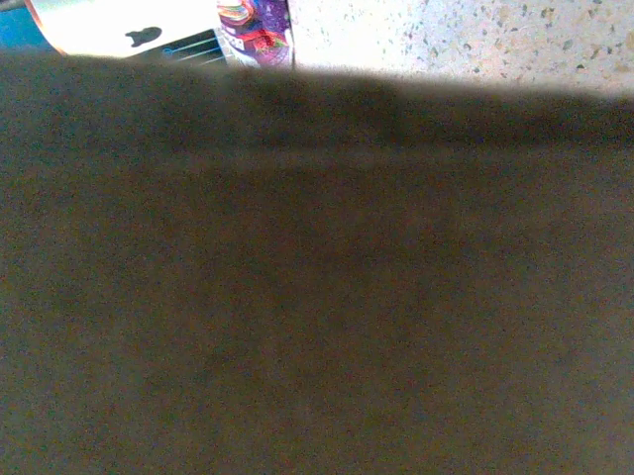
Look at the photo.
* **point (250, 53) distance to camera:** 36.5 centimeters
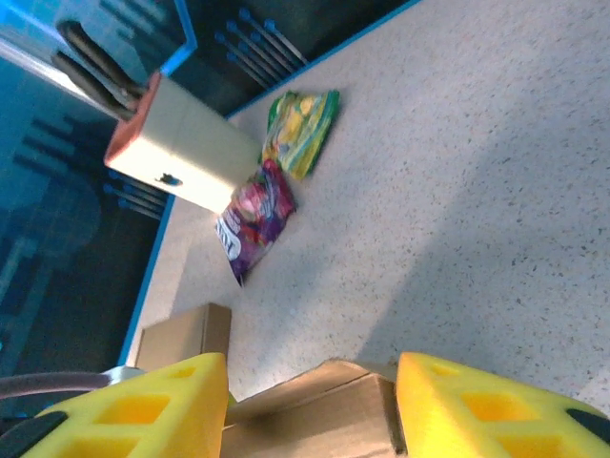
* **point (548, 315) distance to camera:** 26.9 centimeters
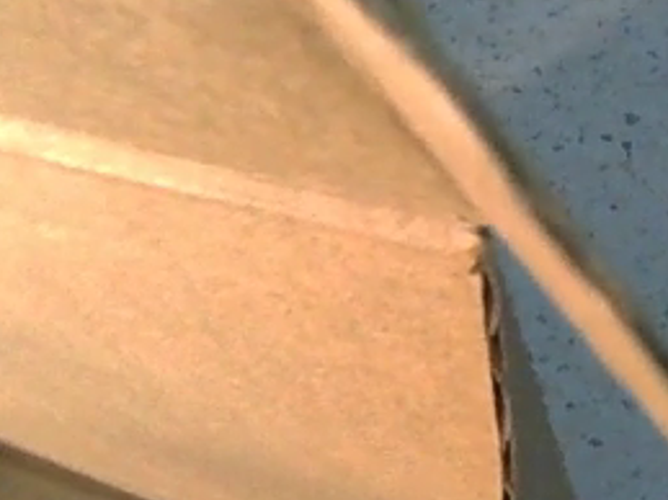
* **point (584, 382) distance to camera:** 25.5 centimeters
